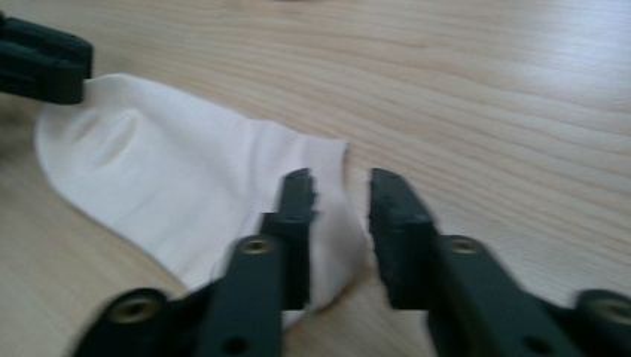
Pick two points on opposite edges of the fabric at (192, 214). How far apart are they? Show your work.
Physical size ~ 8.6 cm
Edge pixels: (174, 274), (226, 108)
Size in pixels = sqrt((226 - 174)**2 + (274 - 108)**2) = 174 px
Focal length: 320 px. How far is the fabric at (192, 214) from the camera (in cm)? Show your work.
Depth = focal length * physical size / size in pixels = 320 * 8.6 / 174 = 15.8 cm
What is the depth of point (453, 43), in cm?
17.1
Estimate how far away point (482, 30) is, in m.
0.171
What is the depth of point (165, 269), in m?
0.138
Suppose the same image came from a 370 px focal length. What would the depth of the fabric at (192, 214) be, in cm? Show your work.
Depth = focal length * physical size / size in pixels = 370 * 8.6 / 174 = 18.3 cm
